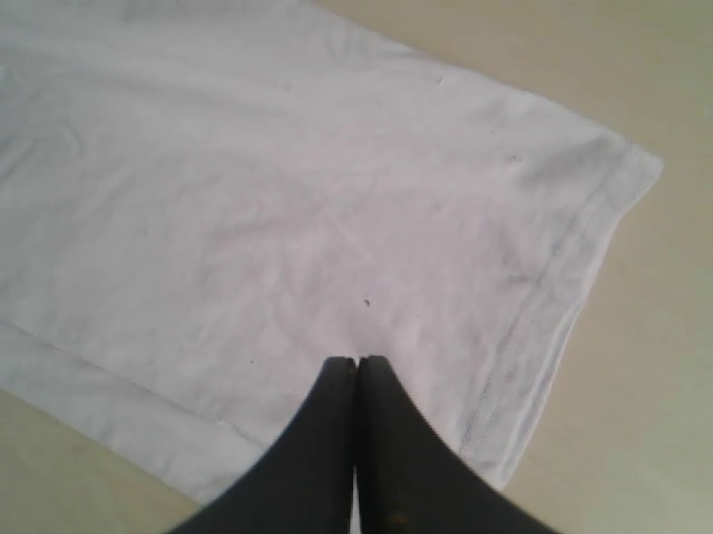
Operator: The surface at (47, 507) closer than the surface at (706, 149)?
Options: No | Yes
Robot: Yes
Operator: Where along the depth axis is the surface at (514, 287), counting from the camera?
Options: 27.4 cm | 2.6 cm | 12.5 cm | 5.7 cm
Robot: 27.4 cm
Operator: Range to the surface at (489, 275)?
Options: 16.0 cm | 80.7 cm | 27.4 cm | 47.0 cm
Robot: 27.4 cm
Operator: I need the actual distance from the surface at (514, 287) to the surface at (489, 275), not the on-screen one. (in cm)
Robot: 1.4 cm.
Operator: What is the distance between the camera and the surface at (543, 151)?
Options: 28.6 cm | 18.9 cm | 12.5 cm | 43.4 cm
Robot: 28.6 cm
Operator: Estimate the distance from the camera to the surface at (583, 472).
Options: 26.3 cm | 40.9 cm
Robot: 26.3 cm
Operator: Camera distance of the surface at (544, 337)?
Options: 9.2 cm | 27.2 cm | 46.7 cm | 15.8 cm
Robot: 27.2 cm
